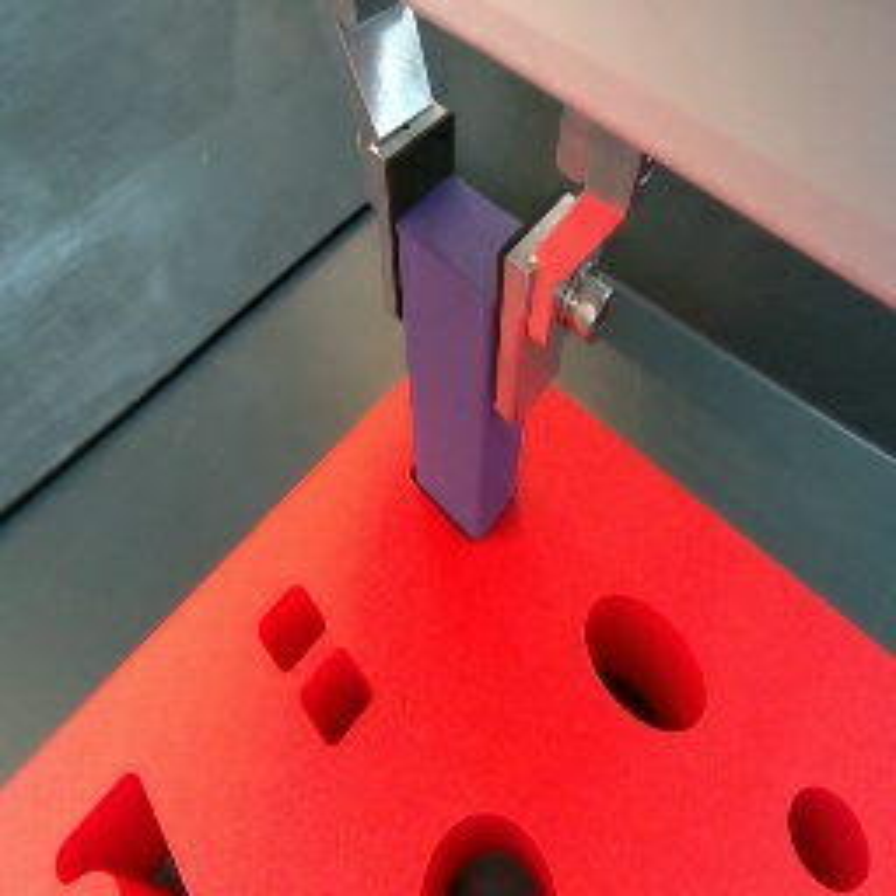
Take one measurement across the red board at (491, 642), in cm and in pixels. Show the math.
Real size ~ 22.3 cm
Opposite edges: (148, 642), (869, 642)
Size in pixels = 869 - 148 = 721 px
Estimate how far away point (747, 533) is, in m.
0.230
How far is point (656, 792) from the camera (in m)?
0.144
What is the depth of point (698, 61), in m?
0.067
